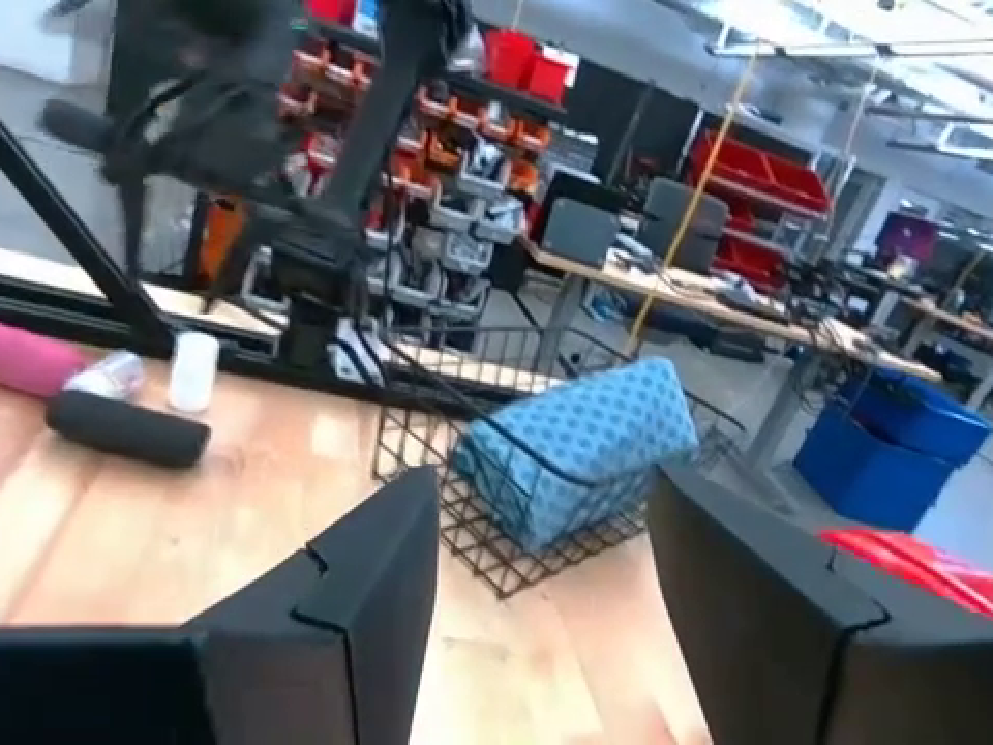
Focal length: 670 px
If the photo were cut along a vertical line running between the small white bottle at [195, 354] and the pink roll at [29, 363], which piece would hold the small white bottle at [195, 354], the right or left one?

right

From this camera angle, which side of the pink roll at [29, 363] should you avoid searching to find the small white bottle at [195, 354]: right or left?

left

